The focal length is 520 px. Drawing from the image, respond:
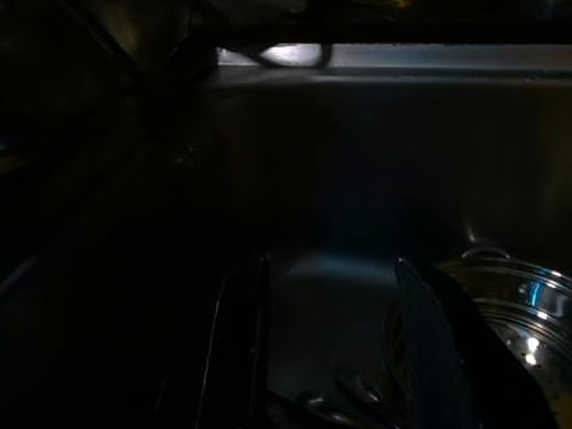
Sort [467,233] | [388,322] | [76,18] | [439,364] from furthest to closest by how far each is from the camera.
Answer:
1. [467,233]
2. [388,322]
3. [76,18]
4. [439,364]

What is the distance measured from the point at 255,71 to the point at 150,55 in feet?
0.451

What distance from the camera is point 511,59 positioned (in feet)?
1.153

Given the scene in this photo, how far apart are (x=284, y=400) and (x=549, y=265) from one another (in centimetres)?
24.6

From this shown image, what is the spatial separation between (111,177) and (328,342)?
22.1cm

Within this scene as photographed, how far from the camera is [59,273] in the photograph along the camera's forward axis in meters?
0.256

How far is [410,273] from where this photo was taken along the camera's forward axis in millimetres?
100

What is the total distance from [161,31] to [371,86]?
0.167 m

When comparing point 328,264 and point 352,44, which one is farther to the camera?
point 328,264

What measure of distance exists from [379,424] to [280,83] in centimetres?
25.7

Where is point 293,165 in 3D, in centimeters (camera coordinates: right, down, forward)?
(0.6, -4.0, 41.6)

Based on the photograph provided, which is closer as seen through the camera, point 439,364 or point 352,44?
point 439,364

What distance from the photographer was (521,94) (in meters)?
0.348

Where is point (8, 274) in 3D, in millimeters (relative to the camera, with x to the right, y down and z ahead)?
(-126, 27, 232)

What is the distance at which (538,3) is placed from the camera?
36.2 centimetres

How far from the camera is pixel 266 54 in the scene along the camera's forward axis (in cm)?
39.7

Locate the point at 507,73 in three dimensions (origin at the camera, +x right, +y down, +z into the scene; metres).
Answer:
(0.154, -0.098, 0.351)

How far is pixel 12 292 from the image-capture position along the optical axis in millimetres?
231

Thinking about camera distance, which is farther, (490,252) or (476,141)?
(490,252)

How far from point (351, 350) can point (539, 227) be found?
0.180m

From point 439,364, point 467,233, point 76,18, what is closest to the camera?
point 439,364

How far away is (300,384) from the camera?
39.4 cm

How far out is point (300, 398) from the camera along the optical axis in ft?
1.261
